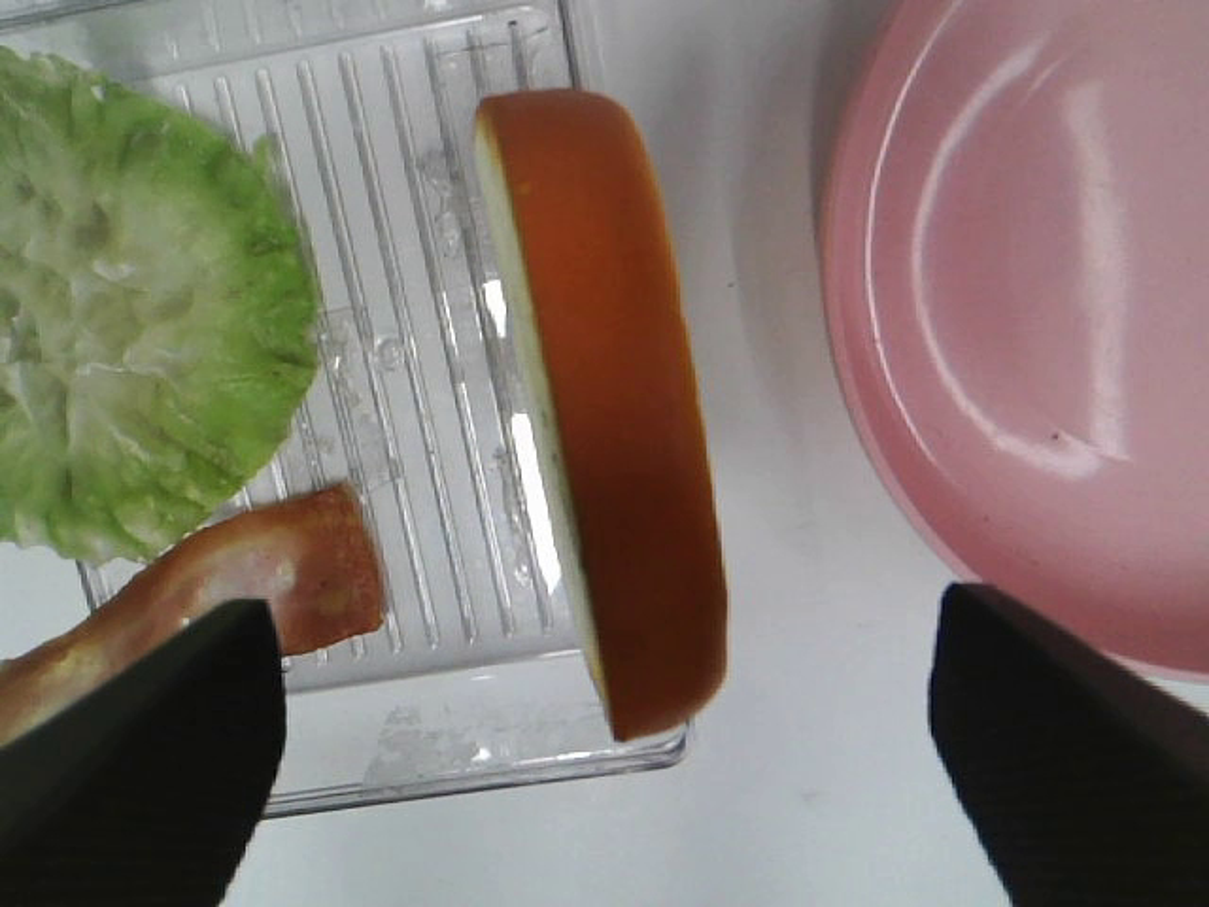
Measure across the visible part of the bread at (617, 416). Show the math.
Real size ≈ 8.9 cm
Edge pixels: (550, 91), (681, 725)
Apparent size = √((681 - 550)² + (725 - 91)²) = 647 px
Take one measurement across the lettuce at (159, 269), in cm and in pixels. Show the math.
Real size ≈ 11.4 cm
Edge pixels: (159, 101), (159, 552)
Apparent size = 552 - 101 = 451 px
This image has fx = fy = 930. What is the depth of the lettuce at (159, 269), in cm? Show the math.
Distance = focal length · real size / apparent size = 930 · 11.4 / 451 = 23.5 cm
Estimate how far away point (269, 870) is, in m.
0.28
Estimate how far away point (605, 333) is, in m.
0.11
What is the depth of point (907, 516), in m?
0.23
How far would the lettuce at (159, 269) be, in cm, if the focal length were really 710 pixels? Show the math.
Distance = focal length · real size / apparent size = 710 · 11.4 / 451 = 17.9 cm
